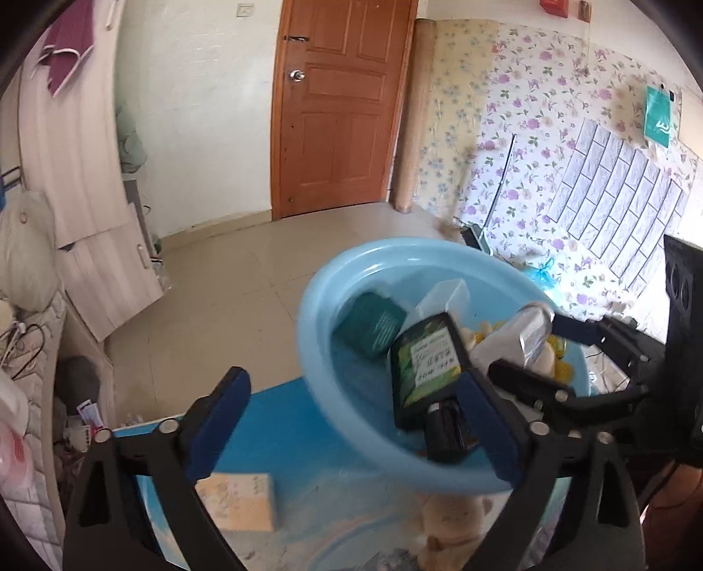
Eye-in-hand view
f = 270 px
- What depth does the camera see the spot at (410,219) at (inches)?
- roughly 71.7 inches
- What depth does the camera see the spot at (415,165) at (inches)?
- roughly 66.5 inches
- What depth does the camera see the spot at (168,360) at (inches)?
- roughly 31.8 inches
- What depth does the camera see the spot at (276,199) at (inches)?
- roughly 59.9 inches
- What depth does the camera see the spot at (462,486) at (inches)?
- roughly 4.0 inches
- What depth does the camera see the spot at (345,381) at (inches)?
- roughly 7.4 inches
